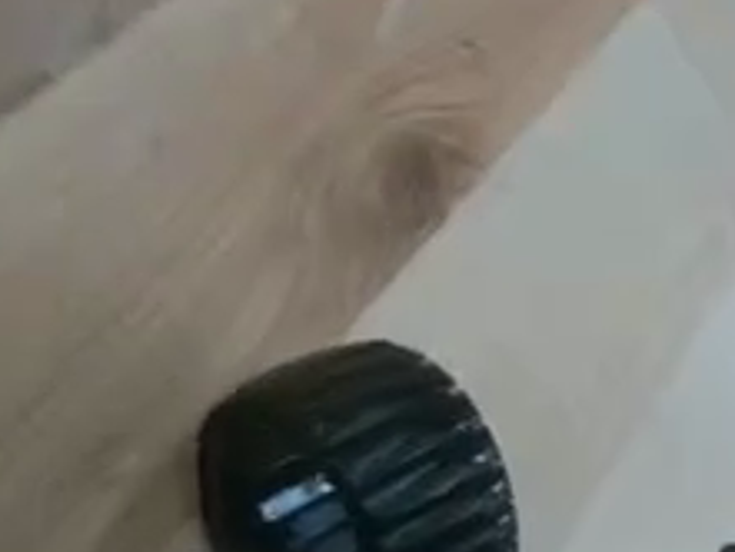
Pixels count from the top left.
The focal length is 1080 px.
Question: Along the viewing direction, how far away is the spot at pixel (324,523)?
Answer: 4.2 inches.

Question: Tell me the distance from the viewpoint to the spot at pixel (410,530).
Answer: 4.2 inches.

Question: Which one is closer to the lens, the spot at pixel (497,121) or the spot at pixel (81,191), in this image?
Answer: The spot at pixel (81,191).

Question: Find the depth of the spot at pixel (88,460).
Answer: 4.4 inches.

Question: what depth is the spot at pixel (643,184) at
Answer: 6.8 inches.

